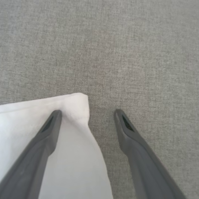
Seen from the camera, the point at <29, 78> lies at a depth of 12 centimetres.
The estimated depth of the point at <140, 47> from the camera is 13 centimetres.
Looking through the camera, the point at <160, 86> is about 13 centimetres away.
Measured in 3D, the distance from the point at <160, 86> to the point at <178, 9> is 8 centimetres.
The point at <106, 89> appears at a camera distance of 12 centimetres.
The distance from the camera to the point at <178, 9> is 14 centimetres.
